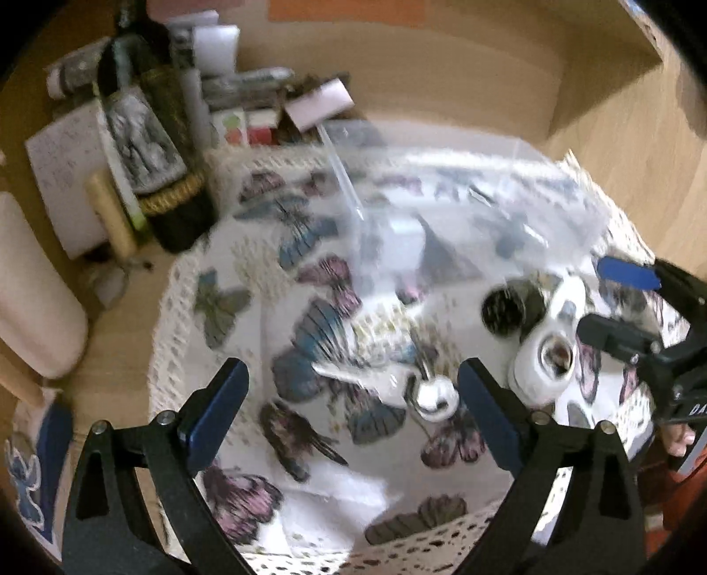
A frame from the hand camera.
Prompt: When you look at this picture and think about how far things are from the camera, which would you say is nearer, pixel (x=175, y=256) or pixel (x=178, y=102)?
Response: pixel (x=178, y=102)

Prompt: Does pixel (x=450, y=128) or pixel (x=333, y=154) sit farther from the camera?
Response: pixel (x=450, y=128)

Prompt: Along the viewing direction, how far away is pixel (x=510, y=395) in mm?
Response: 77 millimetres

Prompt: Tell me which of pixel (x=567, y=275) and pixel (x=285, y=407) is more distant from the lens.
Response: pixel (x=567, y=275)

